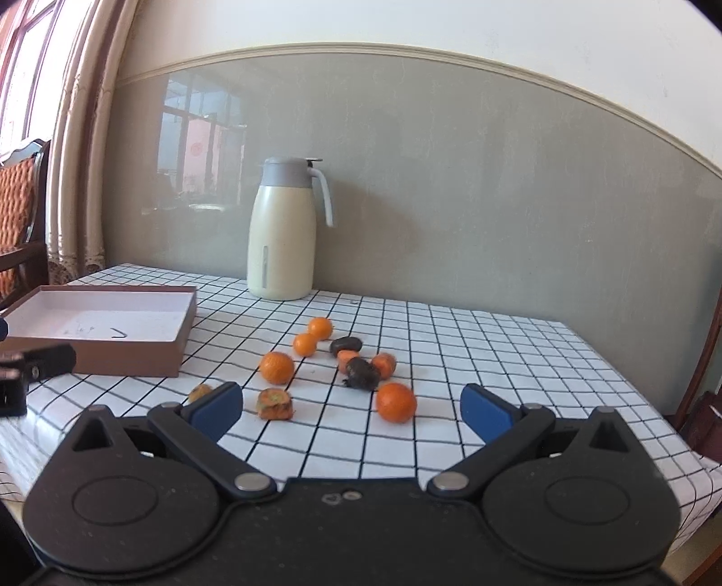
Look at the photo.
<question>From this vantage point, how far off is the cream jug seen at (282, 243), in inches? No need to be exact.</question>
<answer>24 inches.</answer>
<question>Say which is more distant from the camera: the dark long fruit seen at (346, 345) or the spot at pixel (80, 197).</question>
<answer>The spot at pixel (80, 197).</answer>
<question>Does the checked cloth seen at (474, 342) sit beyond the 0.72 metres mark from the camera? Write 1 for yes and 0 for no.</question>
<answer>0</answer>
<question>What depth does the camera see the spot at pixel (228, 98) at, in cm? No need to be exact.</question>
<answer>66 centimetres.</answer>
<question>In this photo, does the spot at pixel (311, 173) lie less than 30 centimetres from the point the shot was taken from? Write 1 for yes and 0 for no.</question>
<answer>0</answer>
